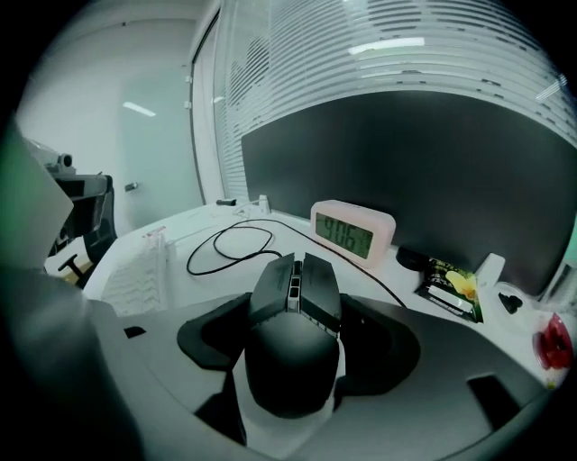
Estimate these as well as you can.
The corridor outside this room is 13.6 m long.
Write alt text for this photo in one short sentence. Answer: A gripper holds a dark computer mouse over a white desk with a digital clock, a black cable and a dark partition behind.
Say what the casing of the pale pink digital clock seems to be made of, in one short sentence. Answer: The clock's casing seems to be made of plastic.
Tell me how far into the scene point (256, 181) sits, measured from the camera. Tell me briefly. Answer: 41.8 cm, roughly.
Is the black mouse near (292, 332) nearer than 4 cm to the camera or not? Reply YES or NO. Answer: NO.
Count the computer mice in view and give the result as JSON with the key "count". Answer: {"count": 1}
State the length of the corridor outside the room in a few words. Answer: 13.6 m
